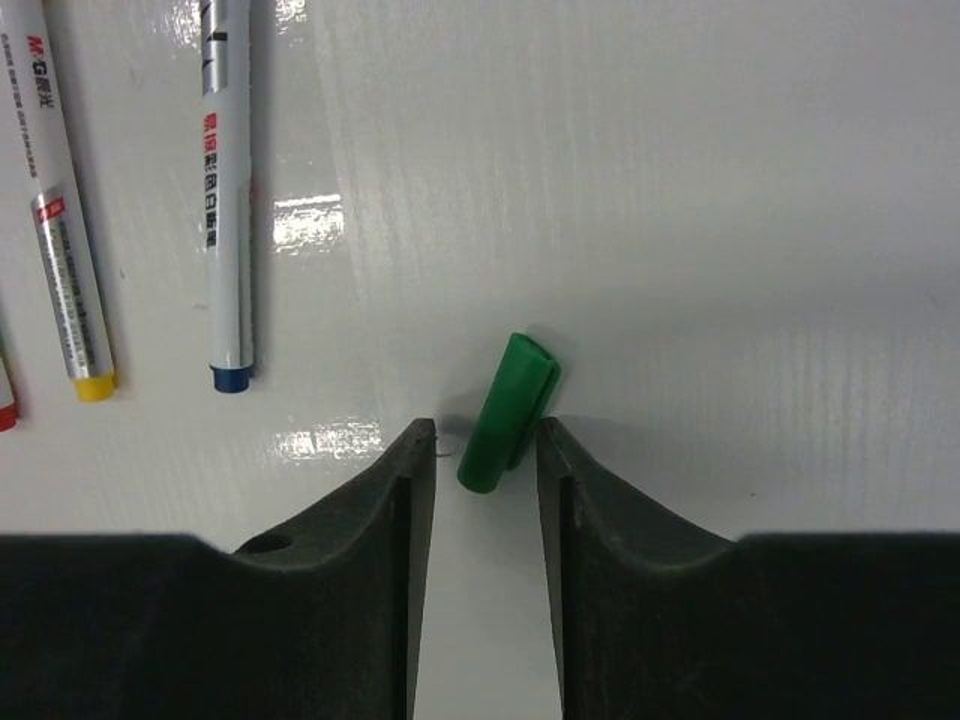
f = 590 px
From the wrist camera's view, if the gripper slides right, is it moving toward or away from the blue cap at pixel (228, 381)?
Away from
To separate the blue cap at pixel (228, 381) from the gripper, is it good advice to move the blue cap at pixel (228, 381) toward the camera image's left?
Yes
